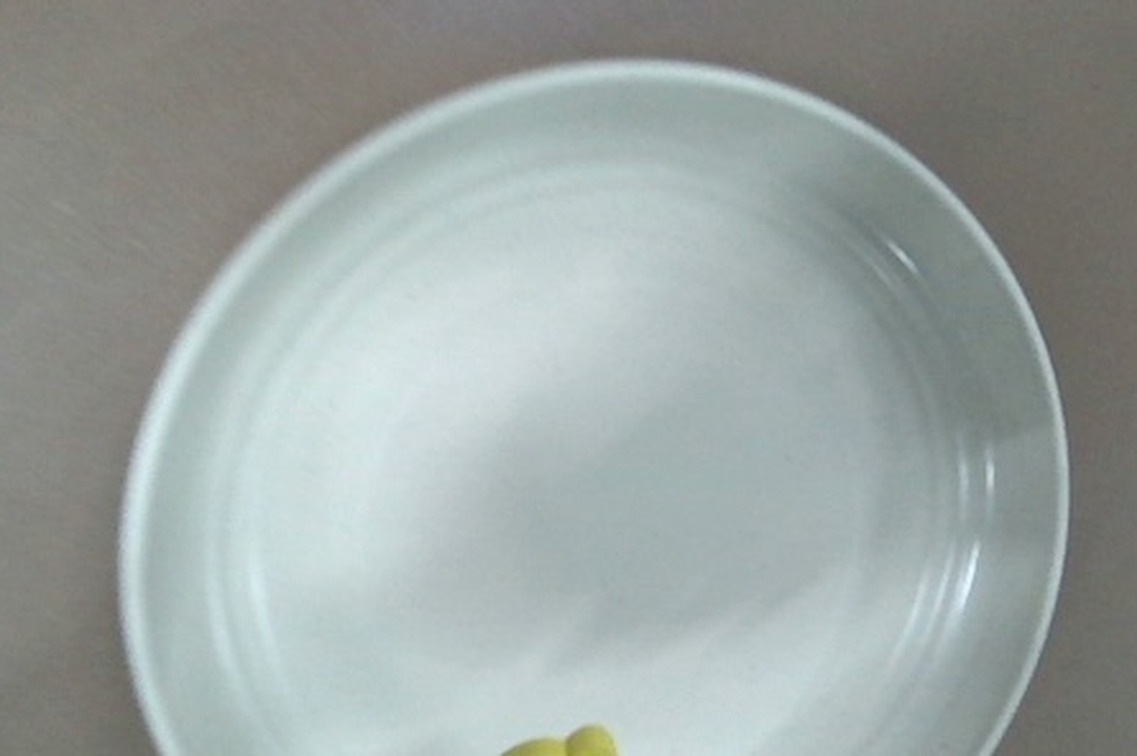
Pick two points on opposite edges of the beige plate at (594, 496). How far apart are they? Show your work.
Physical size ≈ 19.6 cm
Edges: (131, 466), (1065, 512)
Size in pixels = √((1065 − 131)² + (512 − 466)²) = 935 px
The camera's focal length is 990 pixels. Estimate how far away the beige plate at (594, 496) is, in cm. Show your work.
Distance from the camera = focal length × physical size ÷ size in pixels = 990 × 19.6 ÷ 935 = 20.8 cm
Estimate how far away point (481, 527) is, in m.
0.21
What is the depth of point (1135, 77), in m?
0.24
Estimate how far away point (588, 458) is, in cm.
21.4
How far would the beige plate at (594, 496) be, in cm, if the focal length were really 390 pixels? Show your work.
Distance from the camera = focal length × physical size ÷ size in pixels = 390 × 19.6 ÷ 935 = 8.2 cm
